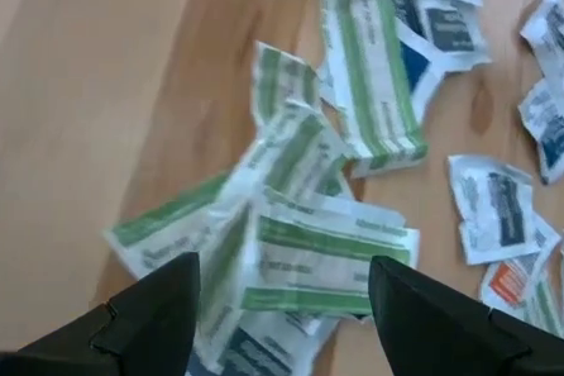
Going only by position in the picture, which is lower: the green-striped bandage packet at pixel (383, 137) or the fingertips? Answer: the fingertips
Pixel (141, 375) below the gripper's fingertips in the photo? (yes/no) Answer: yes
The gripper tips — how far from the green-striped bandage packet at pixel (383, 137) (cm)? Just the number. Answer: 8.6
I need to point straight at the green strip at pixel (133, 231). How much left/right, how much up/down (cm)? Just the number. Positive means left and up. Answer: (4.5, 0.8)
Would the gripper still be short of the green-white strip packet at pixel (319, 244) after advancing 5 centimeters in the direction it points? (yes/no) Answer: no
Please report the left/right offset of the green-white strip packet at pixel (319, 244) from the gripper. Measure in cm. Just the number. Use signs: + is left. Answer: -1.2
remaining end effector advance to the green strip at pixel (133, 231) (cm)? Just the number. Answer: 1.5
